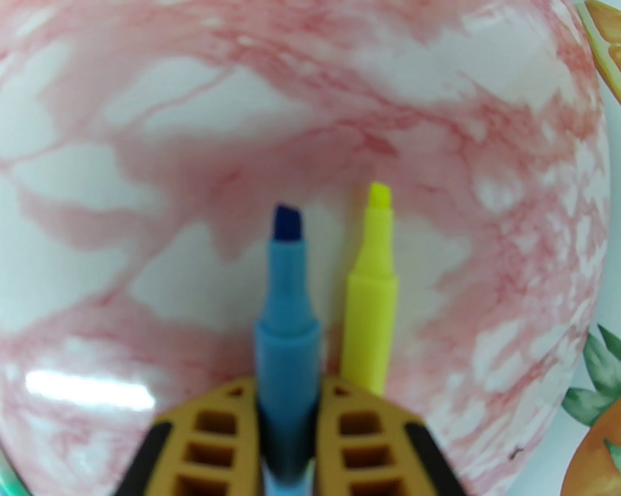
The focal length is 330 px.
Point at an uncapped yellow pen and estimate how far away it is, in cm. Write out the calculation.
Location: (371, 300)
Edge pixels: (346, 286), (398, 290)
Apparent size = sqrt((398 - 346)**2 + (290 - 286)**2) = 52 px
Real size ~ 1.5 cm
Distance from the camera = focal length * real size / apparent size = 330 * 1.5 / 52 = 9.5 cm
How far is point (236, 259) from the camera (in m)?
0.087
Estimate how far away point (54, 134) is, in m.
0.069
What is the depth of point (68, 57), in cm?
6.6
